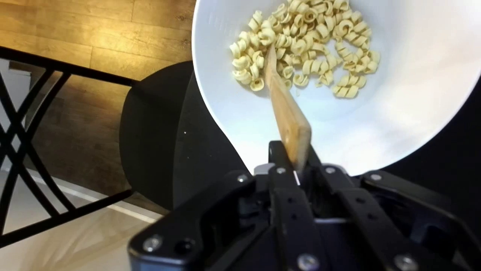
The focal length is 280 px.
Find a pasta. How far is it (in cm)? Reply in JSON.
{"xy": [306, 23], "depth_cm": 37.0}
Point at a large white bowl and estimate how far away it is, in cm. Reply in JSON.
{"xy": [371, 128], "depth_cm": 31.9}
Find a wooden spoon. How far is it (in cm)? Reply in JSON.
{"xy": [294, 138], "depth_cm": 15.2}
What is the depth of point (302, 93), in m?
0.387
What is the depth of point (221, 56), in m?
0.340
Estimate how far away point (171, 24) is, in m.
1.302
